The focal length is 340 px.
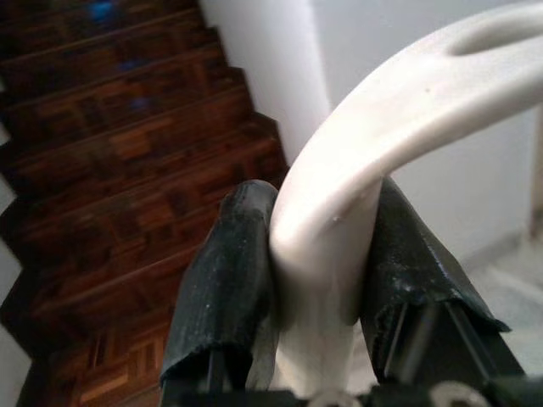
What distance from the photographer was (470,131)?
3.35 inches

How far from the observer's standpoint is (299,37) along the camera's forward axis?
0.788 meters

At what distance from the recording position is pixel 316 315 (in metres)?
0.071

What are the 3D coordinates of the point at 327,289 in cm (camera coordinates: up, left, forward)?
(-1.8, -1.1, 6.6)

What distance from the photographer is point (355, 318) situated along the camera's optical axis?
0.074 metres

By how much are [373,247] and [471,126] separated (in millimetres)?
43

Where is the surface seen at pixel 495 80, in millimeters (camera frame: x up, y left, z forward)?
(28, -52, 79)

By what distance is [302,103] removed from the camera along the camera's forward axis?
2.866 feet

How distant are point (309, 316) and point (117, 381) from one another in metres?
0.970

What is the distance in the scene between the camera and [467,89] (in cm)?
8.2

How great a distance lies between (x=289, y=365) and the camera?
0.084 metres

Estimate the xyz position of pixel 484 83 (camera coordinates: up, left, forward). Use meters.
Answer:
(0.027, -0.051, 0.080)

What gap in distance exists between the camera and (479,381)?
0.084 m

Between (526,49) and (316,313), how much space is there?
7.7 centimetres

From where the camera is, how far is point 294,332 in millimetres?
76
